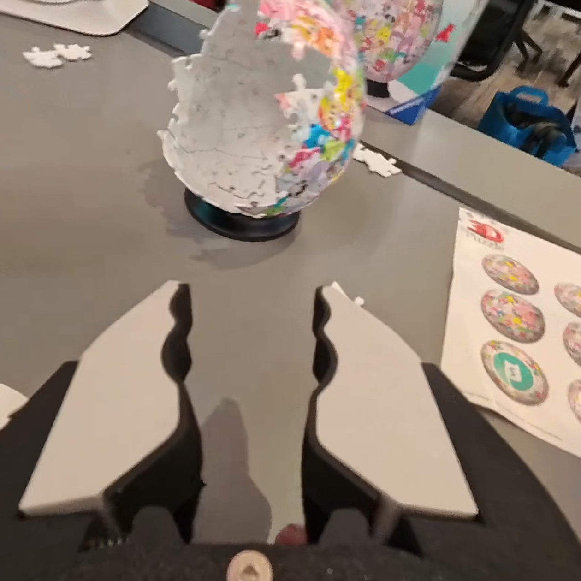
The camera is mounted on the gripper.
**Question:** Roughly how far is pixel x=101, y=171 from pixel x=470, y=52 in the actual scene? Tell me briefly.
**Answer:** About 1665 mm apart.

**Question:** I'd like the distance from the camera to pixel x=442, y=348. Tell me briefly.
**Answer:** Around 248 mm.

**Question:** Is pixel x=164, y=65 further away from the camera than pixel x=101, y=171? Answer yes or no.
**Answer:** Yes.

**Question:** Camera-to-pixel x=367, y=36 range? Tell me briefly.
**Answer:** About 441 mm from the camera.

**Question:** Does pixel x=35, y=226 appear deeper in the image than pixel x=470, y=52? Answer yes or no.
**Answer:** No.

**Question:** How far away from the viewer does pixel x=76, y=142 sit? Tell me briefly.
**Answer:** Roughly 297 mm.

